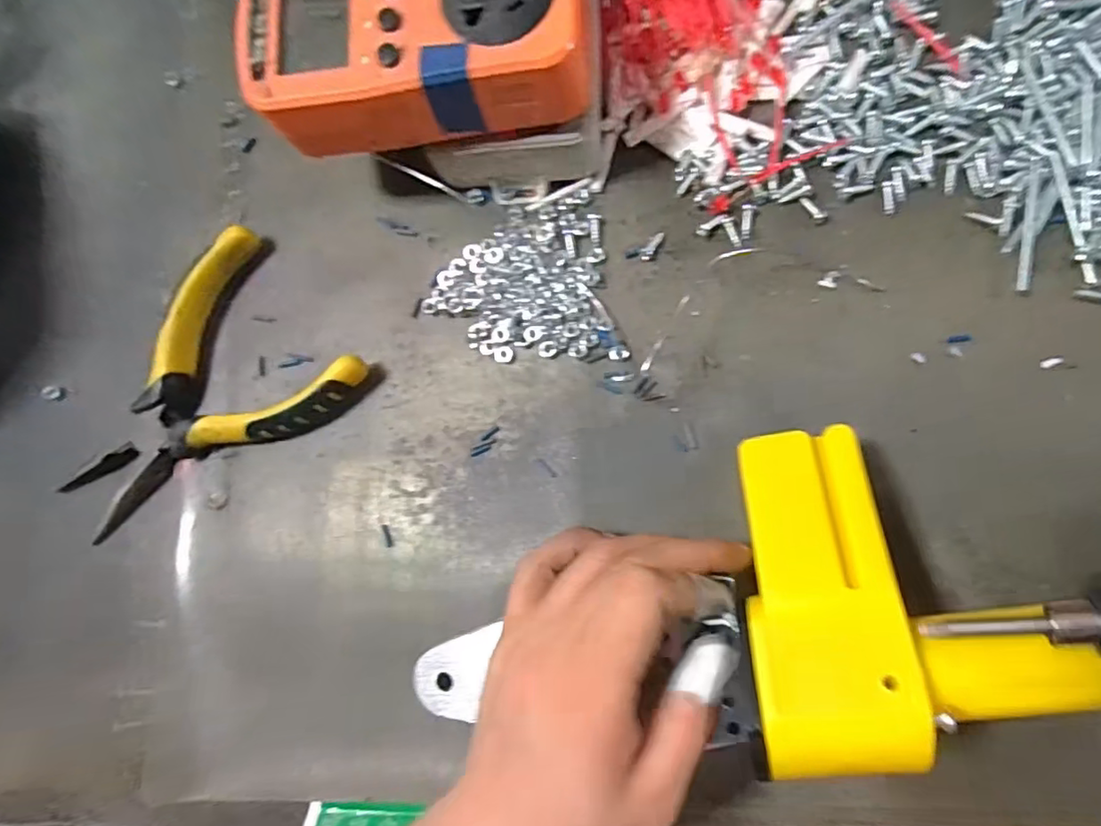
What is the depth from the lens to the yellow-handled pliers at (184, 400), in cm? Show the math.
Opposite edges: (242, 226), (94, 544)
Physical size across the line of sight: about 16.0 cm
Size in pixels = sqrt((242 - 94)^2 + (544 - 226)^2) = 351 px
Focal length: about 580 px
Depth = focal length * physical size / size in pixels = 580 * 16.0 / 351 = 26.4 cm
